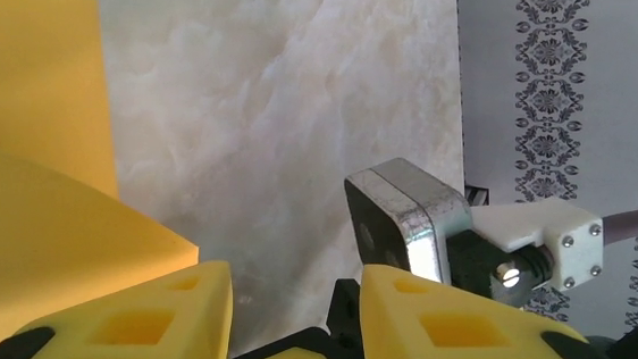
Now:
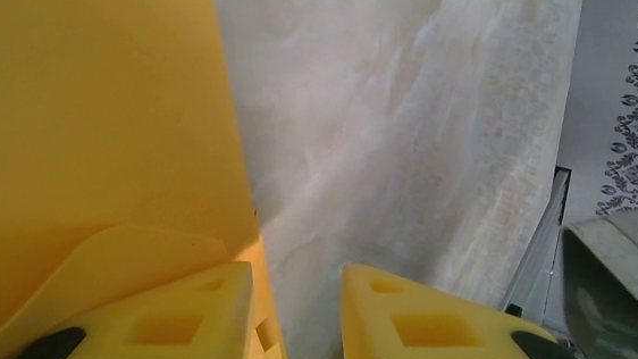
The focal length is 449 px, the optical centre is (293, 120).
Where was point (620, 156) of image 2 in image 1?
[524, 172]
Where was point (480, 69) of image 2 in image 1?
[339, 97]
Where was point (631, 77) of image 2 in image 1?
[519, 103]
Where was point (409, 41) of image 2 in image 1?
[256, 75]
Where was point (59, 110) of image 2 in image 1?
out of view
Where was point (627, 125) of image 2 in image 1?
[524, 144]
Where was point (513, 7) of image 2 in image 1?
[368, 49]
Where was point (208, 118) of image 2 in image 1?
[89, 122]
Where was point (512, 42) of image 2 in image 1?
[373, 76]
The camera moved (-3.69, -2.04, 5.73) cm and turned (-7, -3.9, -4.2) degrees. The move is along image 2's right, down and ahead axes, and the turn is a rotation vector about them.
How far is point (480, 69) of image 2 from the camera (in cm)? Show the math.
Match in image 1: (339, 97)
Lens distortion: small
With the camera's turn undone = (339, 97) rotated by (7, 3.9, 4.2) degrees = (375, 46)
Disparity in x = 375 - 480 = -105 px
Pixels from centre = 375 - 293 = 82 px
Depth = (focal length · move right - pixels from centre · move ahead) / disparity = (449 · (-3.69) - 82 · 5.73) / (-105) = (-1656.81 - 469.86) / (-105) = -2126.67 / (-105) = 20.3 cm
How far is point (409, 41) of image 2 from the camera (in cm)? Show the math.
Match in image 1: (256, 75)
Lens distortion: small
With the camera's turn undone = (256, 75) rotated by (7, 3.9, 4.2) degrees = (292, 17)
Disparity in x = 292 - 409 = -117 px
Pixels from centre = 292 - 293 = -1 px
Depth = (focal length · move right - pixels from centre · move ahead) / disparity = (449 · (-3.69) - (-1) · 5.73) / (-117) = (-1656.81 - (-5.73)) / (-117) = -1651.08 / (-117) = 14.1 cm
